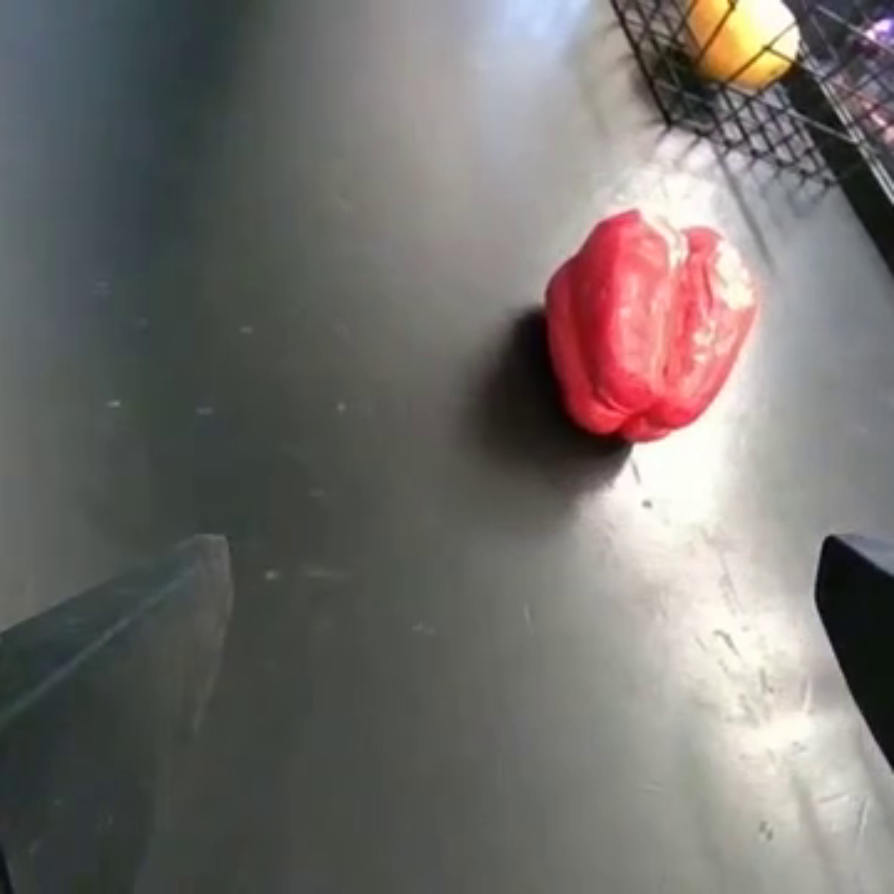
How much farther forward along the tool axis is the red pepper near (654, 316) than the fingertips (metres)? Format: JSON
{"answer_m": 0.170}

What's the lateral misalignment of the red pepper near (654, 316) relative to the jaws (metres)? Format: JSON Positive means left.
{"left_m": -0.051}

